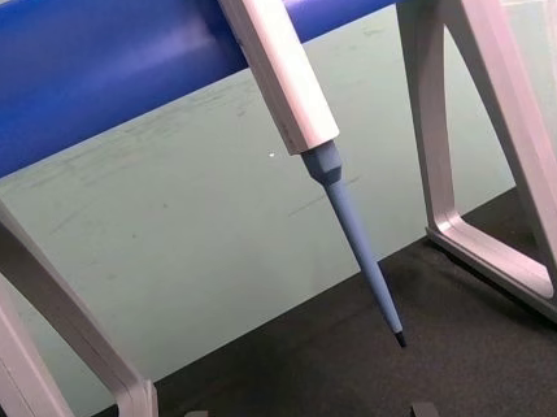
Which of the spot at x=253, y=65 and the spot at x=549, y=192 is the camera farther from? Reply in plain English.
The spot at x=549, y=192 is more distant.

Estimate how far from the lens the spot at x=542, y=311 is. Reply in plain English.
Somewhere near 30.9 cm.

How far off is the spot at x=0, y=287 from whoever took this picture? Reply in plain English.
Approximately 23.8 cm.

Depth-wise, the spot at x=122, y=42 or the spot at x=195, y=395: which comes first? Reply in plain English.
It looks like the spot at x=122, y=42 is nearer.

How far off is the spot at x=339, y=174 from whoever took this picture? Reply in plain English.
The spot at x=339, y=174 sits about 24.1 cm away.

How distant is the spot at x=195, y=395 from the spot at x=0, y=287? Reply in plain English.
They're about 18.2 cm apart.

